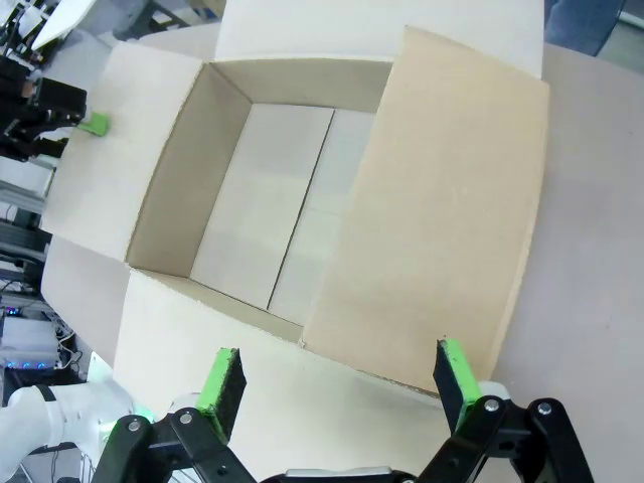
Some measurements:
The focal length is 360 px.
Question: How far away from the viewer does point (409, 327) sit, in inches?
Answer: 8.5 in.

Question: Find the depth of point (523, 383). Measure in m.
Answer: 0.281 m.

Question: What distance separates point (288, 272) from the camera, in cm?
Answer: 40.3 cm.

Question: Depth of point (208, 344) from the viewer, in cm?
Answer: 31.7 cm.

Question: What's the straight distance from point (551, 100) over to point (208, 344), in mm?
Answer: 430 mm.

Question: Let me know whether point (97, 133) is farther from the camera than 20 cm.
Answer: Yes.

